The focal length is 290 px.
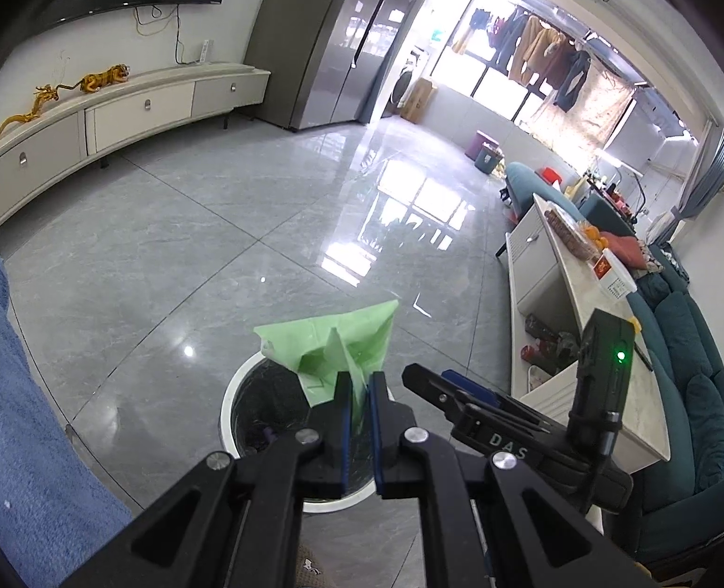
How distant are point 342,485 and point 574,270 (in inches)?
36.92

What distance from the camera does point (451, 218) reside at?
5.178 feet

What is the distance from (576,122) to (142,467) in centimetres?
455.6

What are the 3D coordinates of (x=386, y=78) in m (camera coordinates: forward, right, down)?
(1.999, 0.218, -1.887)

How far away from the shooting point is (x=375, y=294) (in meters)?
0.937

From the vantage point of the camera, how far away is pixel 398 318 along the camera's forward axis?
2.959 feet

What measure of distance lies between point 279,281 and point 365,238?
0.429 metres

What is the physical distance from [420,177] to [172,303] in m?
1.724

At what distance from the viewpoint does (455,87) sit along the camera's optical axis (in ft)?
9.584

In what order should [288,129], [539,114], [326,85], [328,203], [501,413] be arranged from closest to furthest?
[501,413] < [328,203] < [326,85] < [288,129] < [539,114]

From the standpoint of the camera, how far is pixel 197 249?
2.598 feet

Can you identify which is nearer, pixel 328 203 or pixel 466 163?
pixel 328 203

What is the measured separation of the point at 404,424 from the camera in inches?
3.41

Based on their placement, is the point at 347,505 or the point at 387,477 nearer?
the point at 387,477

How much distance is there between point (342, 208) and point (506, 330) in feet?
2.847

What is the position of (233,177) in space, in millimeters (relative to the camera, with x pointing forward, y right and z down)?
(1110, -565, -521)

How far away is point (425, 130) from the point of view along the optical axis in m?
3.272

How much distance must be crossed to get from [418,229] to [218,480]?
136.3 cm

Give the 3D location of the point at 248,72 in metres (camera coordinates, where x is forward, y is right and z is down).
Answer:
(1.234, -0.667, -1.326)

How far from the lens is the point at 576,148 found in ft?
8.561

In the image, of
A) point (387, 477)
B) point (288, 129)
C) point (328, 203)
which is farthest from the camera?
point (288, 129)

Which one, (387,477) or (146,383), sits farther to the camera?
(146,383)

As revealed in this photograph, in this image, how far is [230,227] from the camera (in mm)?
904
